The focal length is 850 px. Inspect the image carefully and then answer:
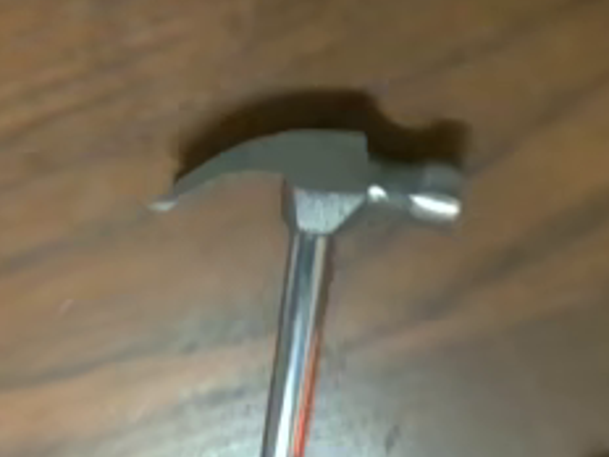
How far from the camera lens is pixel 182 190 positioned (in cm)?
20.3

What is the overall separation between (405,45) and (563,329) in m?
0.075

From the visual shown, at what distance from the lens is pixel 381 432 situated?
0.208 metres

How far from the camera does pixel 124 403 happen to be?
214mm

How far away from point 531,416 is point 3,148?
14.2cm

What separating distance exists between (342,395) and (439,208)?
5.3 cm

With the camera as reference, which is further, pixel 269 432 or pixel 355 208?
pixel 269 432

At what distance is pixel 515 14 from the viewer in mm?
189

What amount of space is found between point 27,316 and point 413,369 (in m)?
0.096

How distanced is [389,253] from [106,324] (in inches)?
2.83

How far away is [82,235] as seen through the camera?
20.8 centimetres

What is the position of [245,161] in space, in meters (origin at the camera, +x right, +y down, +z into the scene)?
(-0.013, -0.015, 0.198)

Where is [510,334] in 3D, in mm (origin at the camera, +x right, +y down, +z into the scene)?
(49, 25, 200)

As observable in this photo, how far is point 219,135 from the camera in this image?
20.0 cm

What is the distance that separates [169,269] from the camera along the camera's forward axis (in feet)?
0.678

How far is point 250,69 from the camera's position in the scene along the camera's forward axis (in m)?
0.197

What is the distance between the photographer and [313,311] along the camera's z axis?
0.667ft

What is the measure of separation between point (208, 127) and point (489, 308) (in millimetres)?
78

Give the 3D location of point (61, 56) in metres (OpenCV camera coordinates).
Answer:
(-0.056, -0.039, 0.201)

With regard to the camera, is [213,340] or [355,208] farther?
[213,340]
